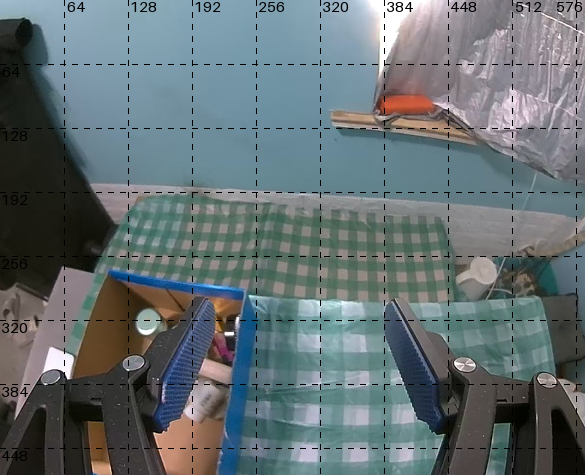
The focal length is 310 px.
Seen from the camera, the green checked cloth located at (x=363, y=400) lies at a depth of 382 millimetres.
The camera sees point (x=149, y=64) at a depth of 659 millimetres.
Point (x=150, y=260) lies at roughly 945 millimetres from the camera.
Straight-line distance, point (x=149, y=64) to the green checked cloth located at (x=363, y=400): 886 millimetres.
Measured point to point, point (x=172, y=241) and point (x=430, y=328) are 844 millimetres apart.
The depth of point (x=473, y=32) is 520 millimetres.
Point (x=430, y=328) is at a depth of 438 millimetres.
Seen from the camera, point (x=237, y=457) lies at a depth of 333 millimetres.
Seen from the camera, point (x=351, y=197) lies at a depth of 977 millimetres.
